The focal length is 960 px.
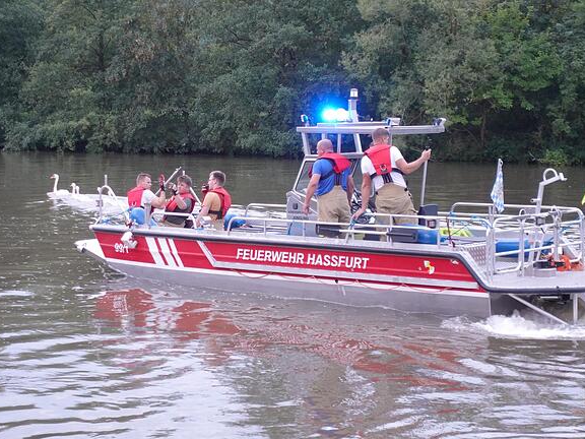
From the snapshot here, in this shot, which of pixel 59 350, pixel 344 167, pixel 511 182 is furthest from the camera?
pixel 511 182

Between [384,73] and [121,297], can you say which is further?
[384,73]

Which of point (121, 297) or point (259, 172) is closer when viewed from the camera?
point (121, 297)

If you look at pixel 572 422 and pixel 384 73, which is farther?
pixel 384 73

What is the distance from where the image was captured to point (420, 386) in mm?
9210

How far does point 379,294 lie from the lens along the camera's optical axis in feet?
39.9

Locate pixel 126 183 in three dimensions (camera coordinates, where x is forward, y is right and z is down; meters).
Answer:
(31.34, -5.42, -1.18)

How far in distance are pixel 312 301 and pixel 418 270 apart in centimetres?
165

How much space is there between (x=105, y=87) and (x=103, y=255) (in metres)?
38.1

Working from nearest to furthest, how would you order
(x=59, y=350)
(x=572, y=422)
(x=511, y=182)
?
1. (x=572, y=422)
2. (x=59, y=350)
3. (x=511, y=182)

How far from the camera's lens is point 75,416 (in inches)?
323

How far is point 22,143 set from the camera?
5003cm

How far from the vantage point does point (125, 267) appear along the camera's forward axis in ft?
47.6

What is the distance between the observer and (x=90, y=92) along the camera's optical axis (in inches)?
1981

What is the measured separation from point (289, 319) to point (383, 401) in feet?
10.8

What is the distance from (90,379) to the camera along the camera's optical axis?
9261mm

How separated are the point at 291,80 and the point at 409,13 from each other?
748 cm

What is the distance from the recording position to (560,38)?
42.7m

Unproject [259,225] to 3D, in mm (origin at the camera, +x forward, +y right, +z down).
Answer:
(15772, -540, 91)

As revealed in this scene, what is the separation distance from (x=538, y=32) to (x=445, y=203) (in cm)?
2175

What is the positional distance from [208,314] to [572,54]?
108 ft

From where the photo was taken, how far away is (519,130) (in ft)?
146

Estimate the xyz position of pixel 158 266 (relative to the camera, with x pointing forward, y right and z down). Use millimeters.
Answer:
(14075, -1955, 691)
